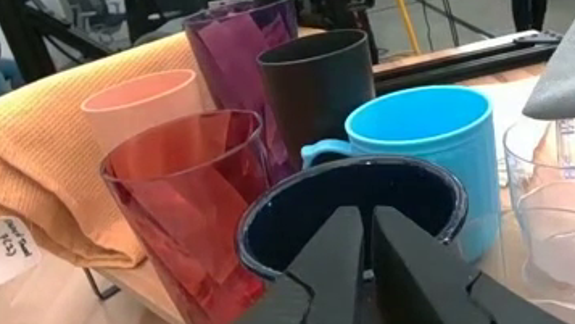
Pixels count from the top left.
Okay, point (63, 107) versus point (308, 305): which one's closer to the camera?
=> Point (308, 305).
Based on this photo, what's the distance between point (63, 107) and point (340, 124) in cm? Roughly is fine.
=> Roughly 21 cm.
Estimate the camera's range to point (187, 210). Answer in cm. Roughly is fine.
=> Roughly 27 cm.
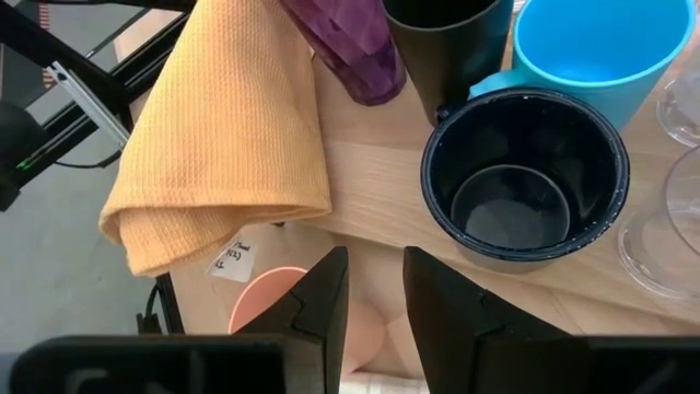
Okay, point (114, 207) versus point (345, 189): which one's closer to the camera?
=> Point (114, 207).
Based on this photo, what's the distance between point (461, 136) and point (114, 207) in cm? Roughly is fine.
=> Roughly 23 cm.
Estimate the camera's range to point (461, 136). Answer in cm. Roughly is fine.
=> Roughly 23 cm.
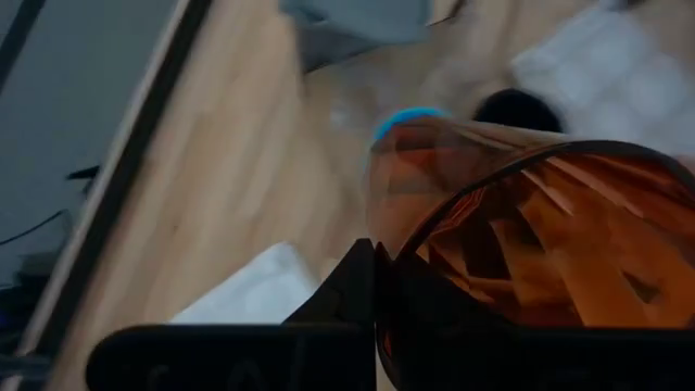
Okay, point (358, 281) versus point (391, 96): which one's closer to the camera?
=> Point (358, 281).
Based on this photo, what's the distance between point (105, 265) and point (297, 97) in cm? Roughly is fine.
=> Roughly 30 cm.
Estimate the camera's range to point (146, 163). Answer in cm. Roughly is fine.
=> Roughly 42 cm.
